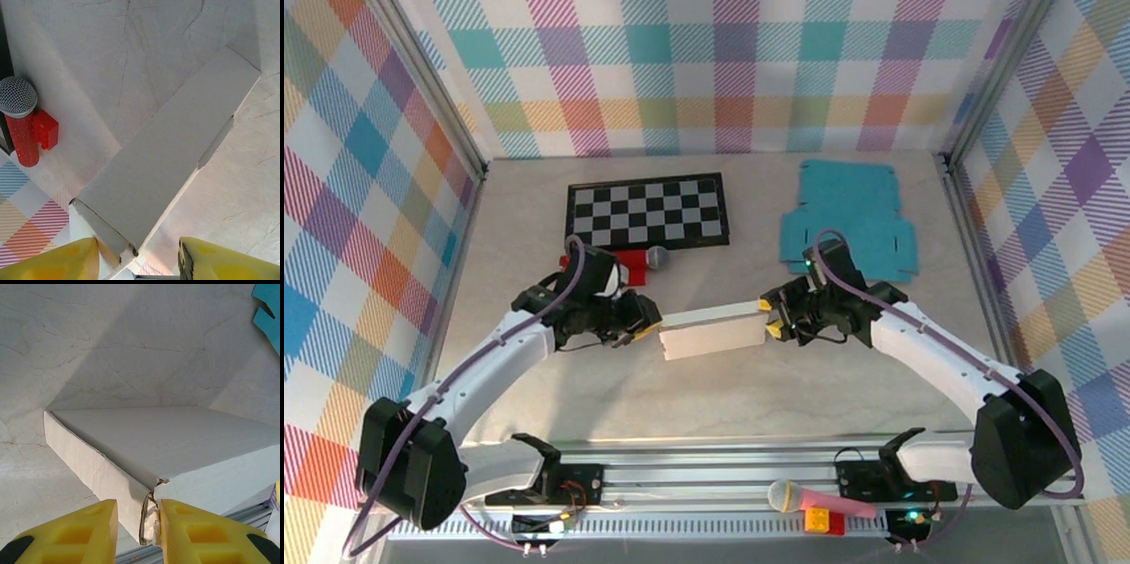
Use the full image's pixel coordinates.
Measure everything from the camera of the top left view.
is the red brick at pixel column 47, row 128 over 20 mm wide
Answer:
Yes.
how wide would u say the box at pixel column 169, row 160 is
Report lengths in mm. Reply in plain English.
Answer:
It measures about 30 mm.
Which is nearer to us in this shot, the red brick at pixel column 47, row 128 or the box at pixel column 169, row 160? Reply in plain English.
Answer:
Looks like the box.
